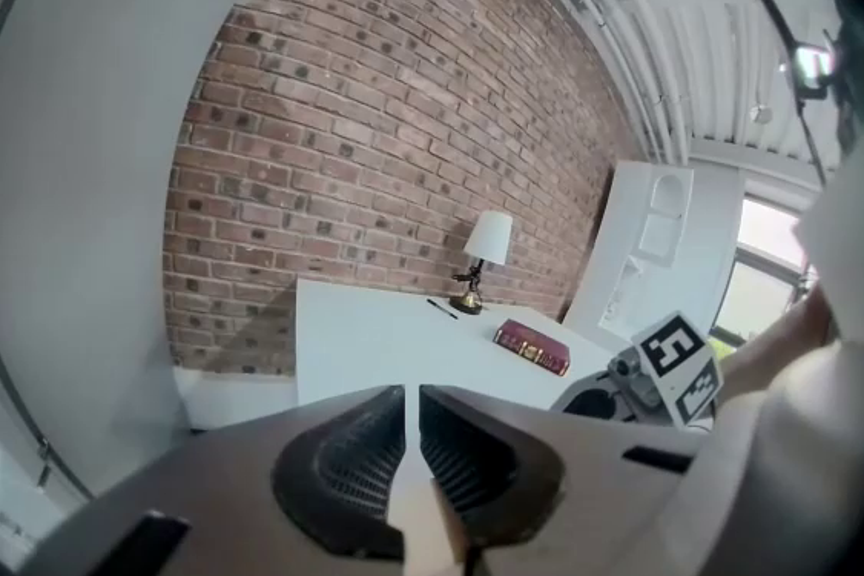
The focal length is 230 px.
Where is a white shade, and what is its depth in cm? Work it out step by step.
Location: (488, 241)
Endpoints: (473, 230), (508, 241)
Apparent size = √((508 - 473)² + (241 - 230)²) = 37 px
True size ≈ 13.0 cm
Distance from the camera = focal length × true size / apparent size = 230 × 13.0 / 37 = 80.8 cm
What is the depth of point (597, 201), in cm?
132.5
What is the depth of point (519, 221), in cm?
100.8
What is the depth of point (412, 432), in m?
0.268
